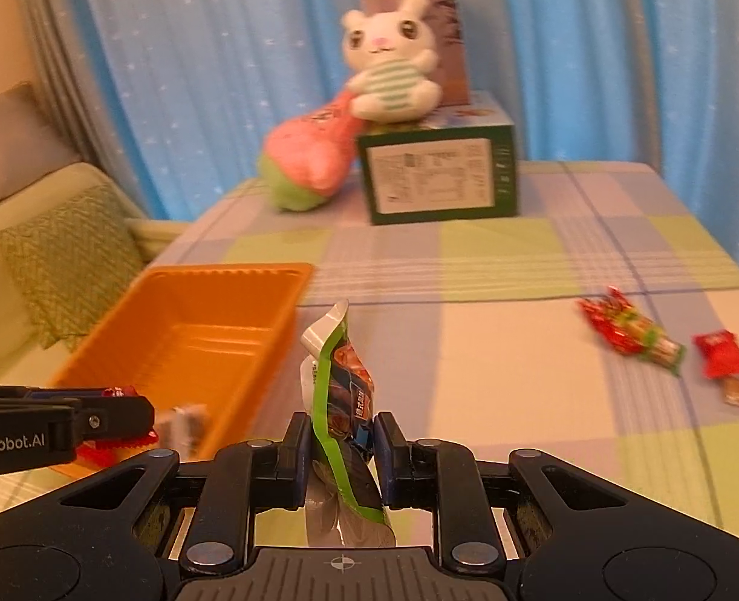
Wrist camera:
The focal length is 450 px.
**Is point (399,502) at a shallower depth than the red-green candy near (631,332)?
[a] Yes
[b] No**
[a]

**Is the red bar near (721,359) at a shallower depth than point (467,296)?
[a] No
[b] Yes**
[b]

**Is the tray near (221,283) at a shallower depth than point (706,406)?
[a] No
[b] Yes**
[a]

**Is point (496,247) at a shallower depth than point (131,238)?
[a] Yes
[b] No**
[a]

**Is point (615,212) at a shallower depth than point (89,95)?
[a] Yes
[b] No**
[a]

